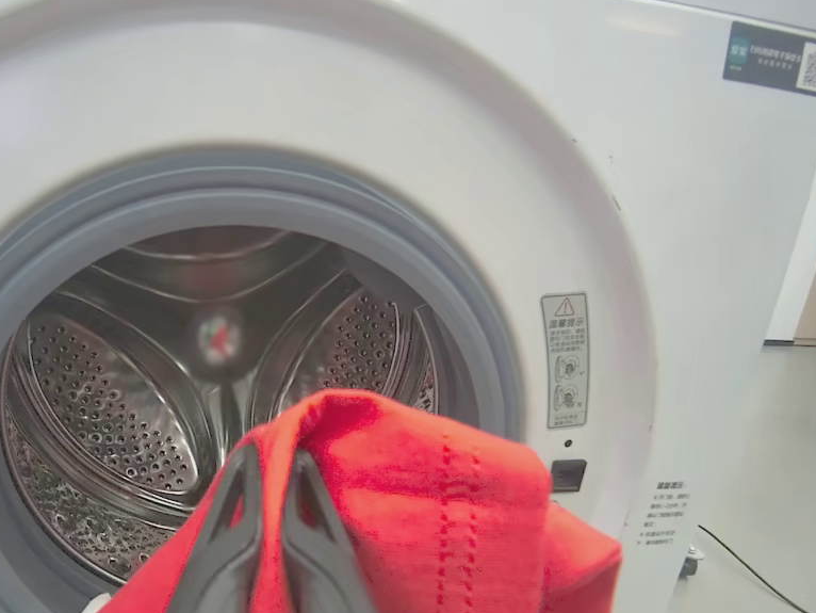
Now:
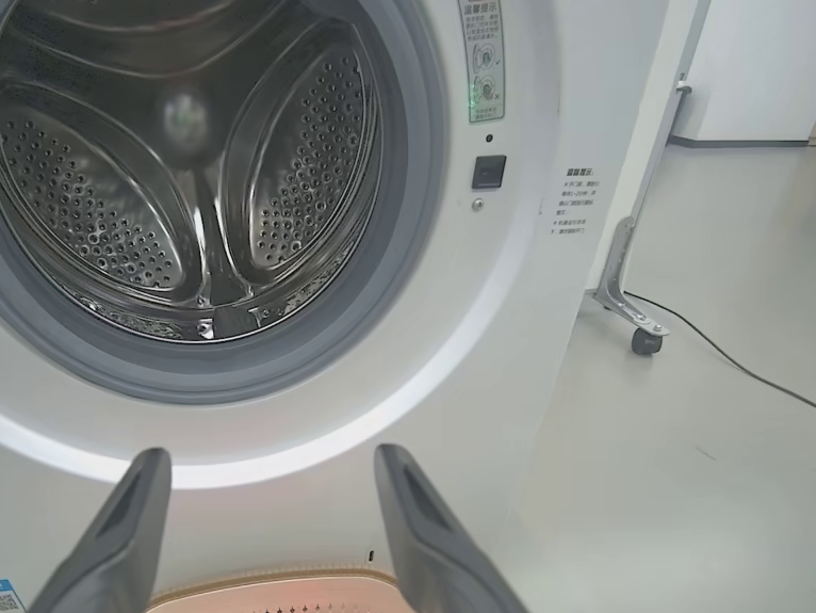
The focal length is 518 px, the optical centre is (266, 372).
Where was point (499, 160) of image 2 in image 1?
[578, 464]
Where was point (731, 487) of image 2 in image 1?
out of view
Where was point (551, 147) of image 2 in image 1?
[640, 461]
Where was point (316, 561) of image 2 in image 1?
out of view
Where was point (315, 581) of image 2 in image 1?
out of view
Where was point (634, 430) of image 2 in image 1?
out of view
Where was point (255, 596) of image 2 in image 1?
out of view
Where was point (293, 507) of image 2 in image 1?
out of view
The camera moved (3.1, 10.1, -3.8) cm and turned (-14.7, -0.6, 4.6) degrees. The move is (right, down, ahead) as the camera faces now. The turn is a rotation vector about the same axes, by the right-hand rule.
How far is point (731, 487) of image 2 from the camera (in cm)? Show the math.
In image 1: out of view, so can't triangulate
Depth by eye ≈ 69.6 cm
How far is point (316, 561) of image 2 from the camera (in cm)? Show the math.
In image 1: out of view, so can't triangulate
Depth by eye ≈ 50.6 cm
